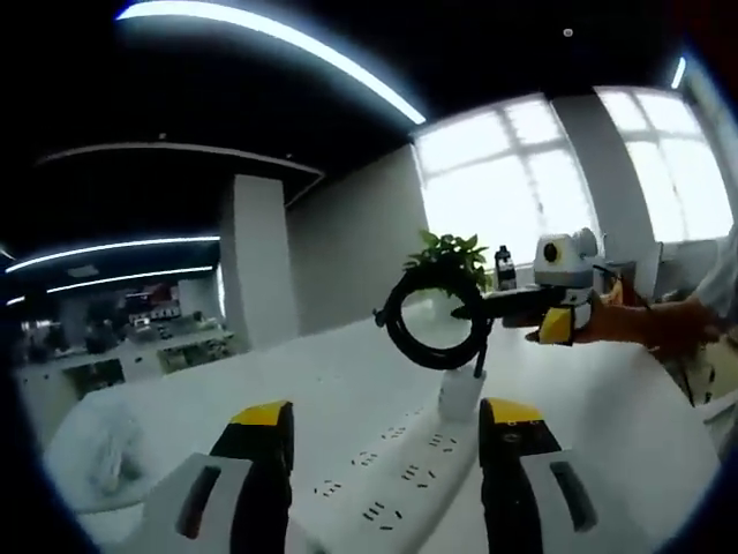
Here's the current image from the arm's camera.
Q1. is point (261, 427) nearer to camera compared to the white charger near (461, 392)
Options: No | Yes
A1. Yes

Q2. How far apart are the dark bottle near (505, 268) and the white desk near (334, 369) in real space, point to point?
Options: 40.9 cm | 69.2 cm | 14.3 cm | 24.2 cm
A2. 69.2 cm

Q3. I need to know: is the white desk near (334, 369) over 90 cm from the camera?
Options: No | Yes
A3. No

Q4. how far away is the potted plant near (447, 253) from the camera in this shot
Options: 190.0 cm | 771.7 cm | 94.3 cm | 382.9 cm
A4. 94.3 cm

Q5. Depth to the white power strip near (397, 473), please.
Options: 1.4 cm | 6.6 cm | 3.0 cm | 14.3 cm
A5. 14.3 cm

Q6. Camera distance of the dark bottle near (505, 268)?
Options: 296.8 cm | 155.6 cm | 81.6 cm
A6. 81.6 cm

